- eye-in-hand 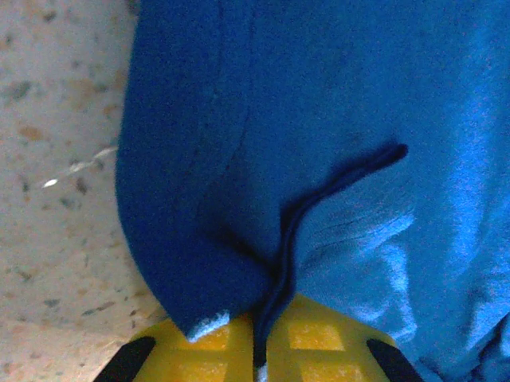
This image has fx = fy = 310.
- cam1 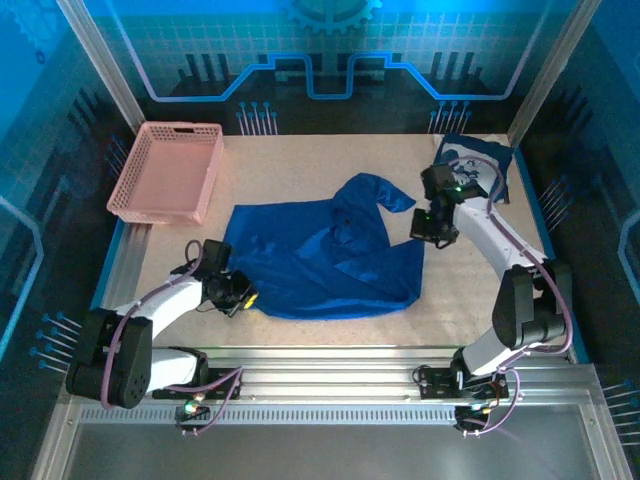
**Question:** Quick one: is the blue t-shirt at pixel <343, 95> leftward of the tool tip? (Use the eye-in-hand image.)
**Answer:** Nope.

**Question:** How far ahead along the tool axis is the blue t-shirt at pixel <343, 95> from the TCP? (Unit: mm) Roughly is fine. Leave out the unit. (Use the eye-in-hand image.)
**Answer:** 12

